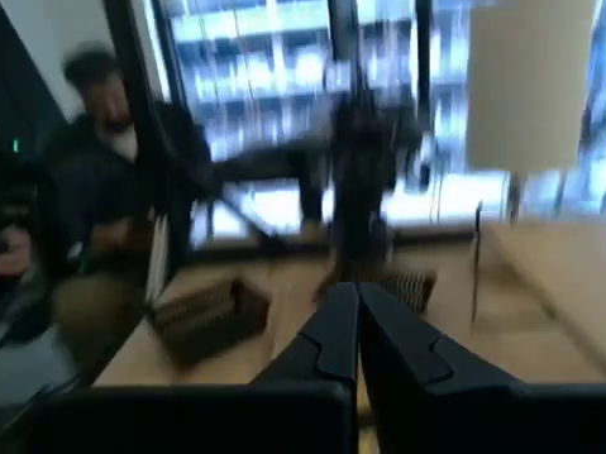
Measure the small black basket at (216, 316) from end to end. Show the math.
Actual span ≈ 15.0 cm
Edge pixels: (161, 341), (267, 298)
Span in pixels = √((267 − 161)² + (341 − 298)²) = 114 px
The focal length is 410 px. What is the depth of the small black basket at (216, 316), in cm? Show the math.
Depth = focal length × actual span ÷ span in pixels = 410 × 15.0 ÷ 114 = 53.9 cm
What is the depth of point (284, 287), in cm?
68.4
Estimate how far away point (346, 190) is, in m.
0.589
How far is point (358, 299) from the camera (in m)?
0.092
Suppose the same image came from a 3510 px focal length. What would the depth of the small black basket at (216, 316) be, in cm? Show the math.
Depth = focal length × actual span ÷ span in pixels = 3510 × 15.0 ÷ 114 = 461.8 cm
